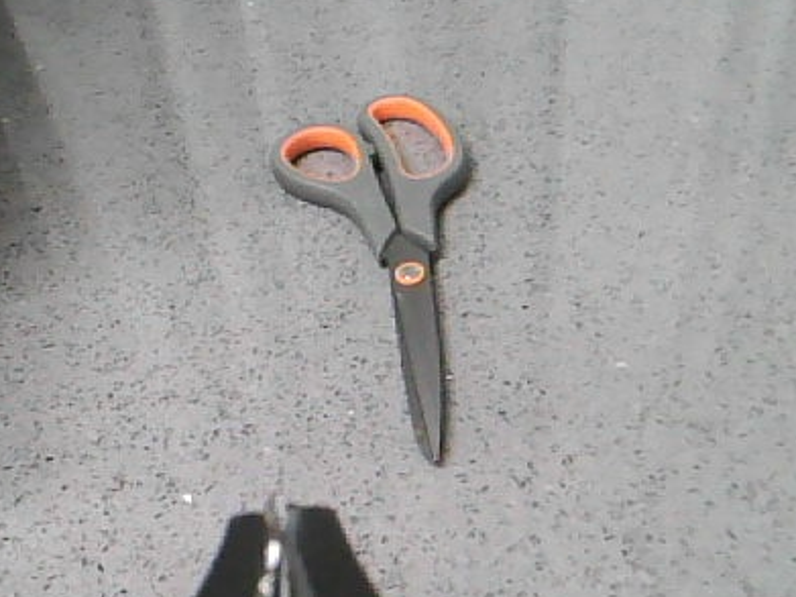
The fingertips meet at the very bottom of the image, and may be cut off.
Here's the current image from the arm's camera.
Does the scissors at (377, 178) lie left or right of the jaws?
Right

What's the depth of the scissors at (377, 178) in this frame? [cm]
40.6 centimetres

